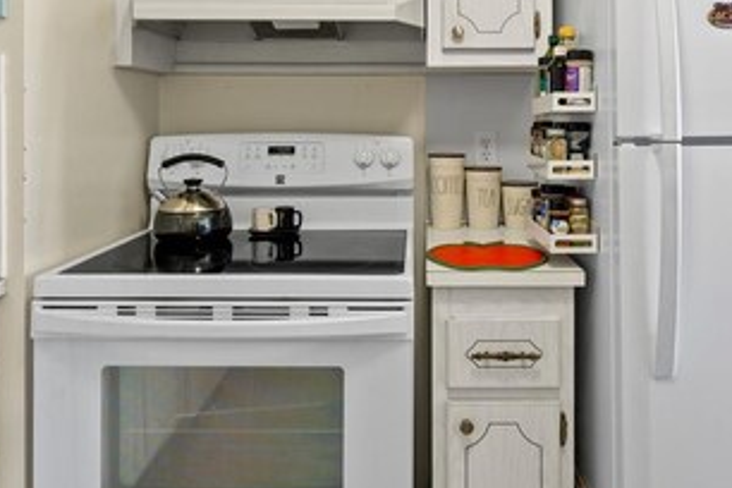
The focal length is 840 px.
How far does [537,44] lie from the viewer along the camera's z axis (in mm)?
2120

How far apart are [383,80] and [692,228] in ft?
3.87

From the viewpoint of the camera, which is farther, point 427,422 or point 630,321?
point 427,422

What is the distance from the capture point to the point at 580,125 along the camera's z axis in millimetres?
1882

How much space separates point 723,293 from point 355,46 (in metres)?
1.30

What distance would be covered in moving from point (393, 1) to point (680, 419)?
1.15 metres

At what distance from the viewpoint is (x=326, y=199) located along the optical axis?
7.90 ft

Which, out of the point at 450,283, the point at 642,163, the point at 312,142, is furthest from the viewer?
the point at 312,142

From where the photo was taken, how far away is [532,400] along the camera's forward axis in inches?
74.1

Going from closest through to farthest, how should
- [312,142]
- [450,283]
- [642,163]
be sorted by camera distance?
[642,163] → [450,283] → [312,142]

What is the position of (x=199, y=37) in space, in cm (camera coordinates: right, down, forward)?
(-48, -60, 242)

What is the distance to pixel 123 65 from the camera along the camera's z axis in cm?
216

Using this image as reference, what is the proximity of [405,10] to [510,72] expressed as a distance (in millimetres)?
504

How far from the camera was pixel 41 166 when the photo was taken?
5.99ft

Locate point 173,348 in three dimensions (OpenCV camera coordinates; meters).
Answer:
(-0.37, 0.20, 1.72)

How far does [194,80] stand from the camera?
251 cm

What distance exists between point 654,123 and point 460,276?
56 centimetres

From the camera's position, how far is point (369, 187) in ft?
7.83

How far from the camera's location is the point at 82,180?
6.66ft

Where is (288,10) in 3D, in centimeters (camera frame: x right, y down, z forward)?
(-19, -56, 198)

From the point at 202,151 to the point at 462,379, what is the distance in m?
1.00

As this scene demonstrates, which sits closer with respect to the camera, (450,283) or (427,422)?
(450,283)
